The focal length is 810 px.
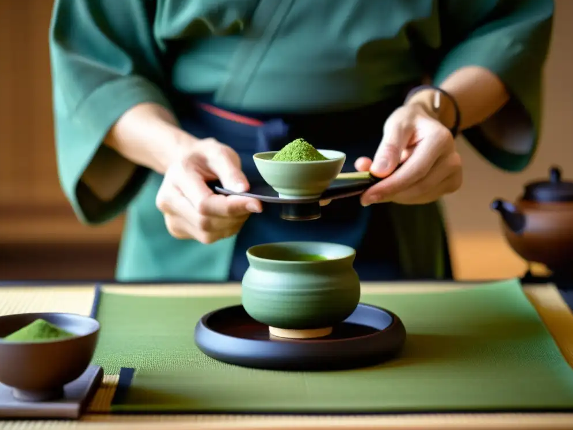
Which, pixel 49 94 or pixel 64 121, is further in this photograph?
pixel 49 94

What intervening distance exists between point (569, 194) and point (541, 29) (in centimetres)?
33

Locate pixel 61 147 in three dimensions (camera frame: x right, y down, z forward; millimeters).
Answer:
(-396, -118, 1430)

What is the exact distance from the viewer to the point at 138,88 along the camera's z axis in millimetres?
1350

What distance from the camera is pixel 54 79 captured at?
1.46 meters

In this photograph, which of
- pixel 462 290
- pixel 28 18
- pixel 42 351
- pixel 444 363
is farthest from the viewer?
pixel 28 18

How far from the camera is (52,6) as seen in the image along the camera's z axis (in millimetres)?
3257

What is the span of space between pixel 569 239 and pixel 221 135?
61cm

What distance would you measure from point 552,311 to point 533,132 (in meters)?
0.41

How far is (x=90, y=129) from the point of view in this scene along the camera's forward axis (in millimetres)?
1361

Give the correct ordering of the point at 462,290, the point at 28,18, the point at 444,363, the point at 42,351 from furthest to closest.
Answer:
the point at 28,18, the point at 462,290, the point at 444,363, the point at 42,351

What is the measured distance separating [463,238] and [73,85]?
271 cm

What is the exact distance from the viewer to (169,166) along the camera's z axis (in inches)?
49.3

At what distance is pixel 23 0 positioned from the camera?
3265mm

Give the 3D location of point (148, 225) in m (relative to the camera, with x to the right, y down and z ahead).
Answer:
(-0.26, 0.02, 1.53)

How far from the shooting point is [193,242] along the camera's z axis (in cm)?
151

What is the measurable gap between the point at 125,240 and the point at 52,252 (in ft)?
6.89

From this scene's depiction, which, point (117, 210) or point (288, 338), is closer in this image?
point (288, 338)

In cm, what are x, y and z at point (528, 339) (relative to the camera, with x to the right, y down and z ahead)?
(32, 16, 106)

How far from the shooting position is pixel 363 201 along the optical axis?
3.55 ft

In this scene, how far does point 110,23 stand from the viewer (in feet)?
4.71

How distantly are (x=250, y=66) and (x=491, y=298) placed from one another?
1.76 feet

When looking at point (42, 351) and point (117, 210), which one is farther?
point (117, 210)
